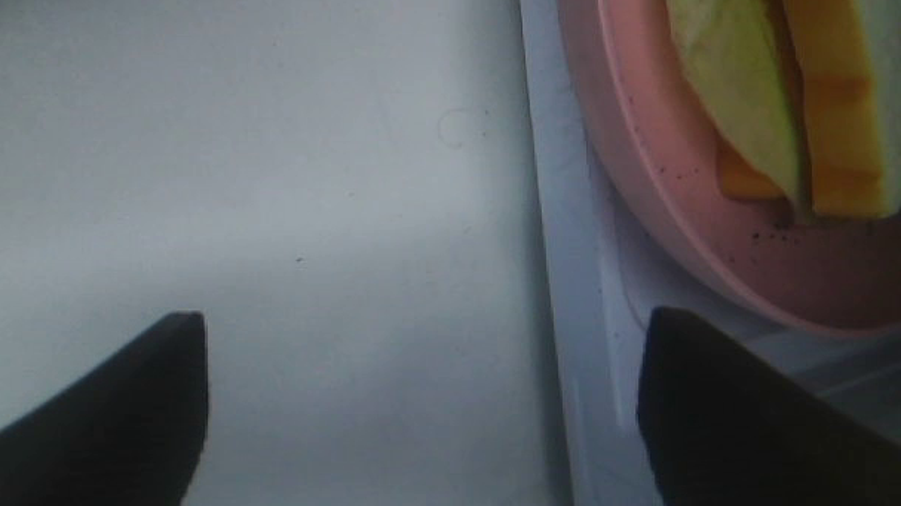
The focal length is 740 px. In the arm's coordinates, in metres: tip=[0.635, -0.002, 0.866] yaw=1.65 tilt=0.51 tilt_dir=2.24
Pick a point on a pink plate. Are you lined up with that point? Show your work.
Pink plate: at (830, 281)
Going straight down, the gripper lands at: (255, 243)
Offset right in the picture ≈ 0.158 m
Offset up in the picture ≈ -0.011 m
Picture right, in the arm's axes = (cos(yaw), sin(yaw)) = (cos(1.65), sin(1.65)) = (-0.079, 0.997)
Picture up, in the arm's axes = (-sin(yaw), cos(yaw)) = (-0.997, -0.079)
Move = offset right · picture right + offset up · picture up = 0.158 · (-0.079, 0.997) + (-0.011) · (-0.997, -0.079) = (-0.002, 0.158) m
Target = tip + move = (0.635, -0.002) + (-0.002, 0.158) = (0.633, 0.156) m
Length of the move = √((-0.002)² + 0.158²) = 0.158 m
Lined up (within 0.02 m)? 0.158 ≥ 0.02, so no
